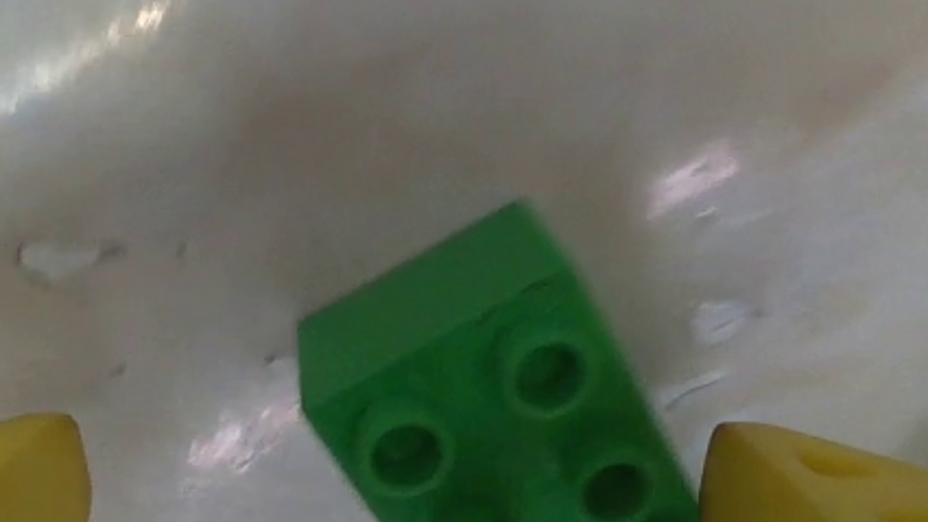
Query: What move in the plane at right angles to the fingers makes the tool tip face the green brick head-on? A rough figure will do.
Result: Right by 7 millimetres, up by 13 millimetres.
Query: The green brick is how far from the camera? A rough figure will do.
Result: 85 millimetres.
